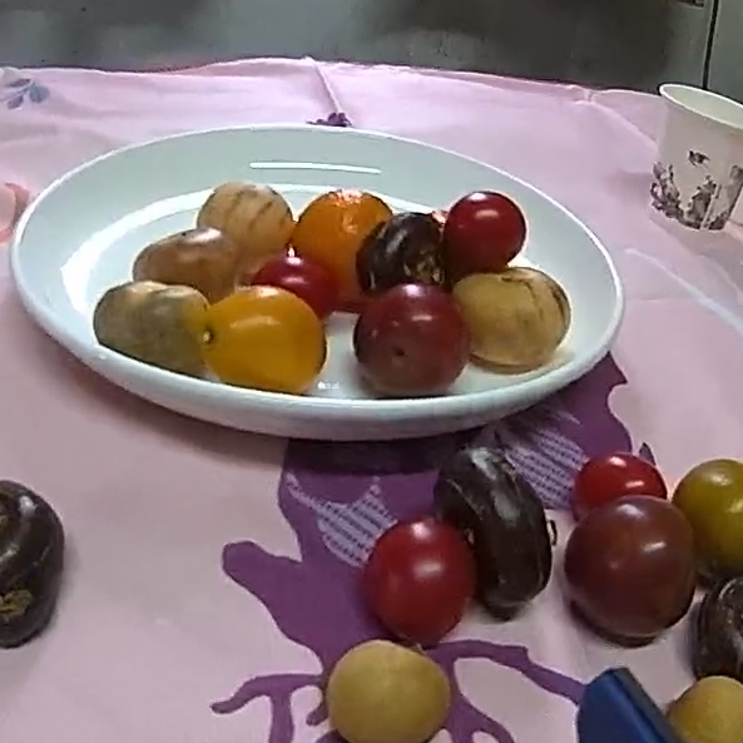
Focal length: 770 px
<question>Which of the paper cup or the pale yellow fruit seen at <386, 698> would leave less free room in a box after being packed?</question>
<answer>The paper cup.</answer>
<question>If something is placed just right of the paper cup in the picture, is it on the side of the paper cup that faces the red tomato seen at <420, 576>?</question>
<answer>No.</answer>
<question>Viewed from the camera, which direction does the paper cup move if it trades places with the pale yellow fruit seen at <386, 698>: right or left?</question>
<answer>Left.</answer>
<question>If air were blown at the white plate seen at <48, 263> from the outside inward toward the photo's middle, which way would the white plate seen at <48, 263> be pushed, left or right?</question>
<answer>Right.</answer>
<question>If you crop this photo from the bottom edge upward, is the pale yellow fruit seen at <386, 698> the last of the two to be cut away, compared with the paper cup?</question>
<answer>No.</answer>
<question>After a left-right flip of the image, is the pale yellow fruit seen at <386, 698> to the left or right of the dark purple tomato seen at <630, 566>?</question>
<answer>Right.</answer>
